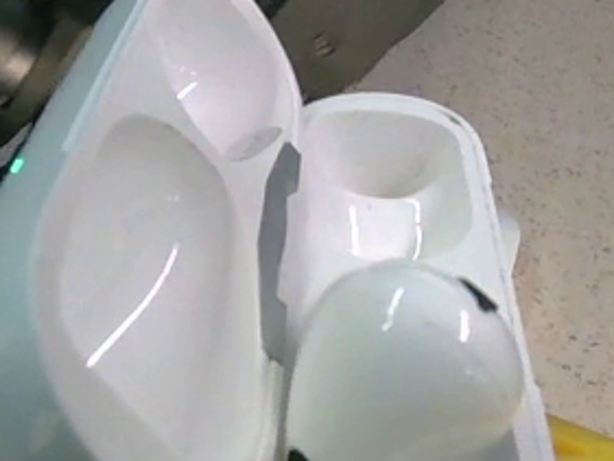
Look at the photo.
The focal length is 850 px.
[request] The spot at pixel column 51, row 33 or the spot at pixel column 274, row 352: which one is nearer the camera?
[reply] The spot at pixel column 274, row 352.
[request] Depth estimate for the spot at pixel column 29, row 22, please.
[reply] 20.0 centimeters.
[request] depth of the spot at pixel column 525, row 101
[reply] 52.4 centimeters.
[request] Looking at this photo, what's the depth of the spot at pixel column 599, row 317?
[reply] 40.3 centimeters.
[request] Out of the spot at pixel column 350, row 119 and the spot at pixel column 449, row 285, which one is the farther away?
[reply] The spot at pixel column 350, row 119.
